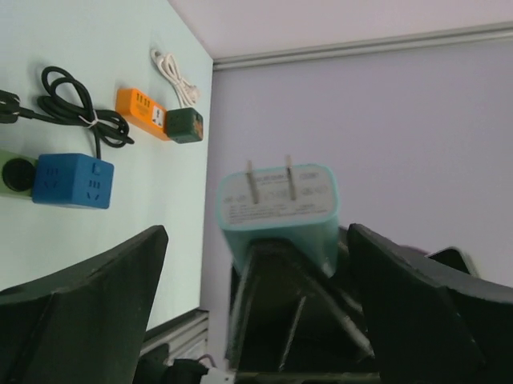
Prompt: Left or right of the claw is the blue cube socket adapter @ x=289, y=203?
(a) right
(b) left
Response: a

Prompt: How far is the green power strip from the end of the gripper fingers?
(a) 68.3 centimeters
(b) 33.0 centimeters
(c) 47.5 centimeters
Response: b

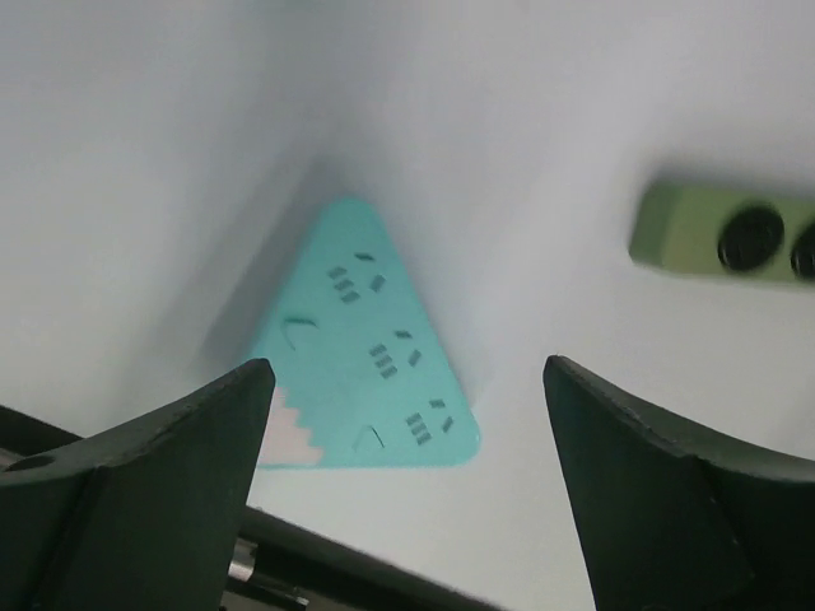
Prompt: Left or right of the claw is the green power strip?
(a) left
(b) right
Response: b

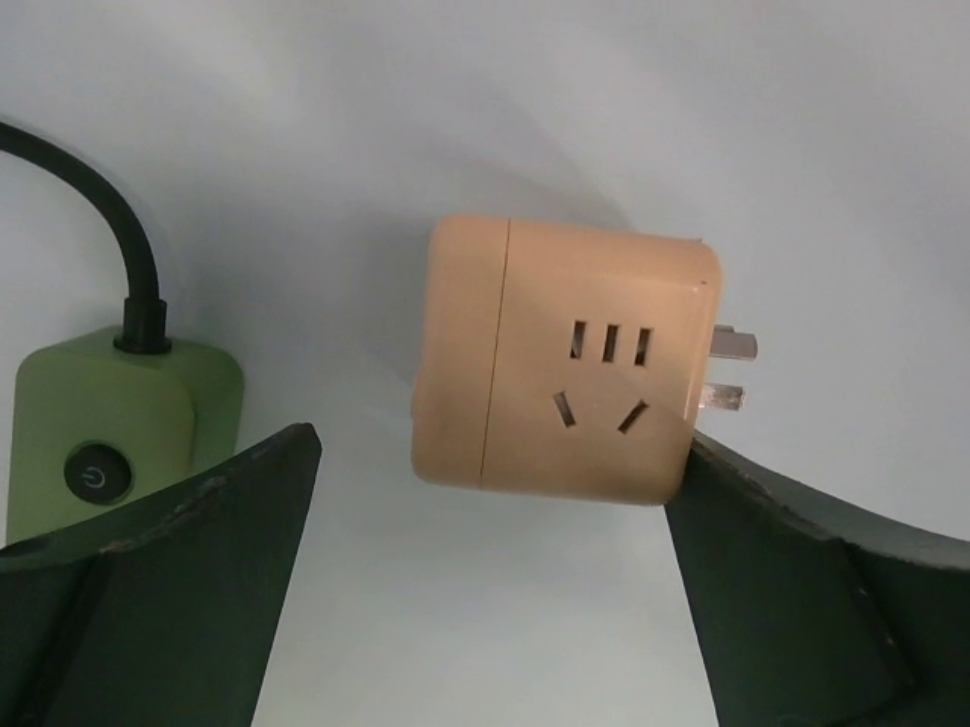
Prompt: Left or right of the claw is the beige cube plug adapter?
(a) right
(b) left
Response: a

